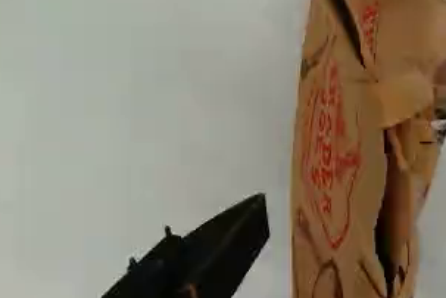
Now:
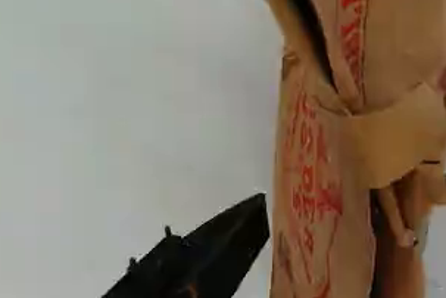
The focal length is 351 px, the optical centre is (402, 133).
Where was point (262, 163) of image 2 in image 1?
[280, 151]
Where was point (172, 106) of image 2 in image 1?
[203, 102]
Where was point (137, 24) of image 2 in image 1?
[175, 30]
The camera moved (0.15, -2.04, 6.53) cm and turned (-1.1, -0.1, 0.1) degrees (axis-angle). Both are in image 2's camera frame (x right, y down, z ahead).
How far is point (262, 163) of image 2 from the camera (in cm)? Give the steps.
In image 1: (280, 151)
Lens distortion: small
Corrected for the turn = (280, 151) rotated by (1.1, 0.1, -0.1) degrees = (281, 144)
Shift in x = 281 - 262 = 19 px
Pixels from centre = 281 - 402 = -121 px
Depth = (focal length × move right - pixels from centre × move ahead) / shift = (351 × 0.15 - (-121) × 6.53) / 19 = (52.65 - (-790.13)) / 19 = 842.78 / 19 = 44.4 cm
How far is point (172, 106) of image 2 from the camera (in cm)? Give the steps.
In image 1: (203, 102)
Lens distortion: small
Corrected for the turn = (203, 102) rotated by (1.1, 0.1, -0.1) degrees = (203, 96)
Shift in x = 203 - 172 = 31 px
Pixels from centre = 203 - 402 = -199 px
Depth = (focal length × move right - pixels from centre × move ahead) / shift = (351 × 0.15 - (-199) × 6.53) / 31 = (52.65 - (-1299.47)) / 31 = 1352.12 / 31 = 43.6 cm
